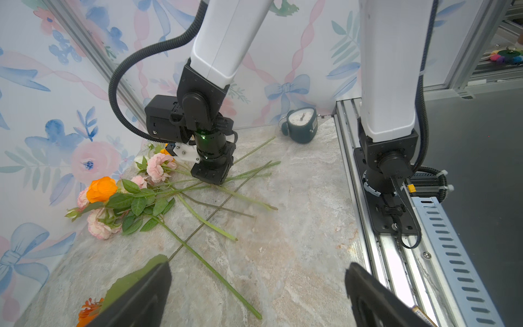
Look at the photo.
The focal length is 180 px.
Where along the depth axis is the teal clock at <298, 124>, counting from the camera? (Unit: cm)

around 47.9 centimetres

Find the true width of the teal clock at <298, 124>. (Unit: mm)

around 101 millimetres

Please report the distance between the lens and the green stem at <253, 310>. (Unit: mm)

around 297 millimetres

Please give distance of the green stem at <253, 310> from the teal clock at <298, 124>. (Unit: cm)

around 38.7 centimetres

